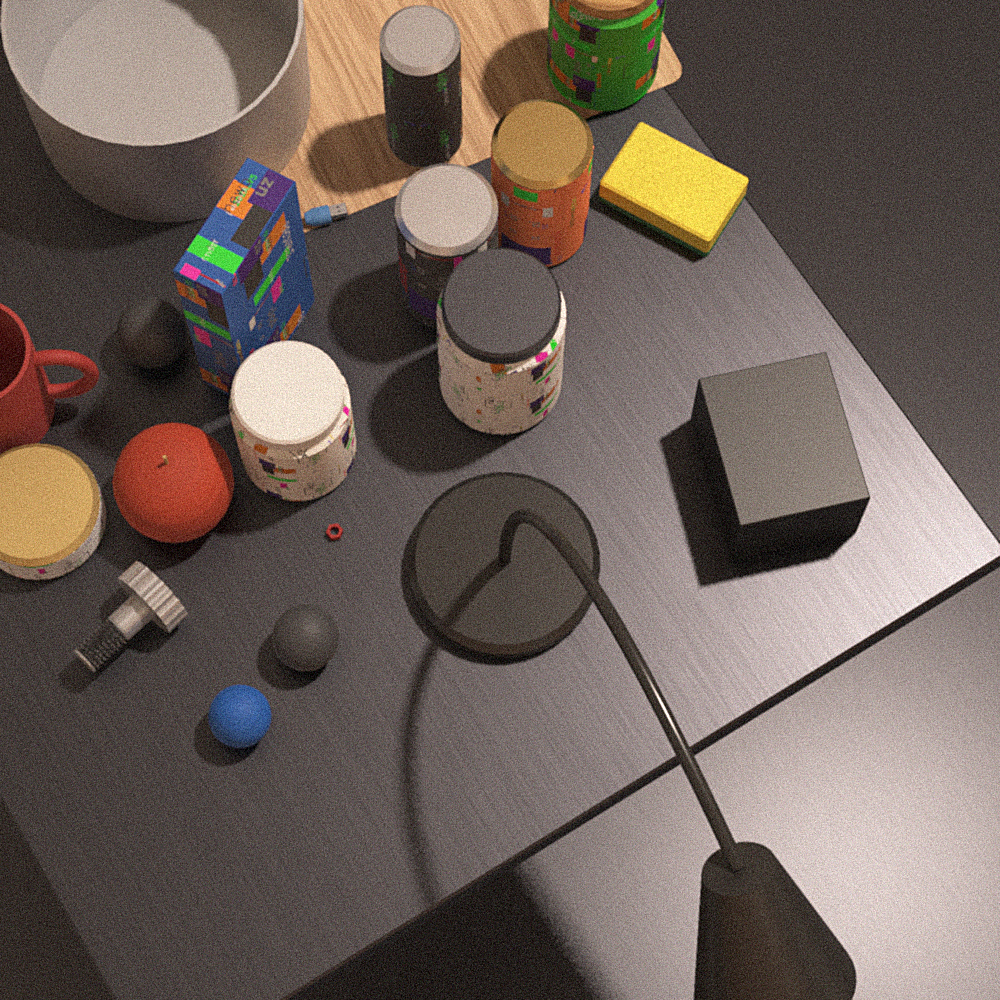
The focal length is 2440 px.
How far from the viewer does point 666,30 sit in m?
2.746

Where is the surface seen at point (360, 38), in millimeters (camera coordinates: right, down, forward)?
(-99, -329, 1741)

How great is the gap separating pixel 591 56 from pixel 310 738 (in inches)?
19.47

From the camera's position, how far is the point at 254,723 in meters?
1.531

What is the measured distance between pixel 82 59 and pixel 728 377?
52.3 centimetres

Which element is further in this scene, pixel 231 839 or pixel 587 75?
pixel 587 75

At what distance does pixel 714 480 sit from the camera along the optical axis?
1.599 metres

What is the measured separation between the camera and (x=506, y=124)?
5.184 feet

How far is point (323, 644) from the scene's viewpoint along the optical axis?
154.7 centimetres

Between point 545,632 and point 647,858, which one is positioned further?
point 647,858

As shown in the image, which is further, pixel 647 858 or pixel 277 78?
pixel 647 858

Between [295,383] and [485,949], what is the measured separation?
996 mm

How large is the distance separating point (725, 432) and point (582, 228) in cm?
19.1

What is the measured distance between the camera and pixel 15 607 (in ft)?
5.226

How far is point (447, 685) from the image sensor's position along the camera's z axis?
157.5cm

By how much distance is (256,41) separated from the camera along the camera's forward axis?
5.694 ft

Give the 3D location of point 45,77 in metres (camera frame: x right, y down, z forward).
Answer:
(-0.321, -0.298, 1.725)
